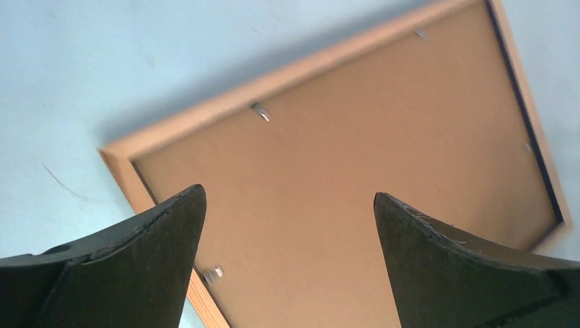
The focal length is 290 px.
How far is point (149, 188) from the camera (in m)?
0.233
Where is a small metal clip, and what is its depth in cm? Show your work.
Location: (256, 106)
Opposite edges: (252, 103), (269, 118)
Span in the image = sqrt((269 - 252)^2 + (118 - 103)^2) = 23 px
True span: about 2.0 cm
Distance from the camera = focal length * true span / span in the image = 290 * 2.0 / 23 = 25.2 cm
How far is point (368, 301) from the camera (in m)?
0.303
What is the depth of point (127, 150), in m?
0.227
